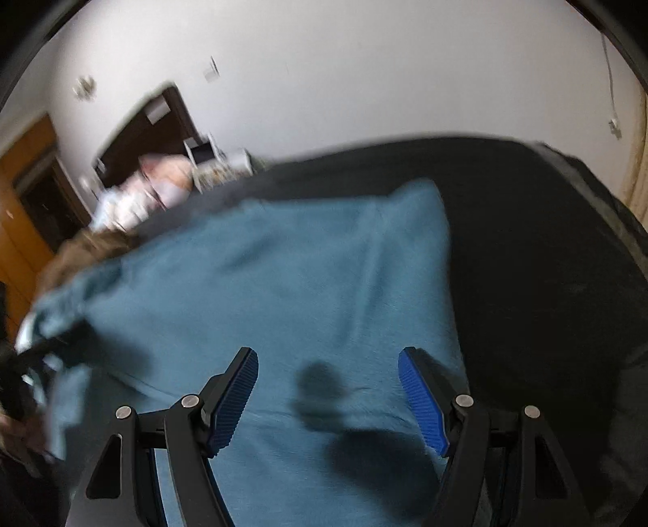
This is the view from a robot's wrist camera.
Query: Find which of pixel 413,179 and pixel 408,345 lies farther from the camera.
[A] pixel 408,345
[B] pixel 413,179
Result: B
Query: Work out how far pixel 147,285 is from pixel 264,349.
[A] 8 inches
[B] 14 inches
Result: A
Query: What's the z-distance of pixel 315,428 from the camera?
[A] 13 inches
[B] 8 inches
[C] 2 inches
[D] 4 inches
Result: D
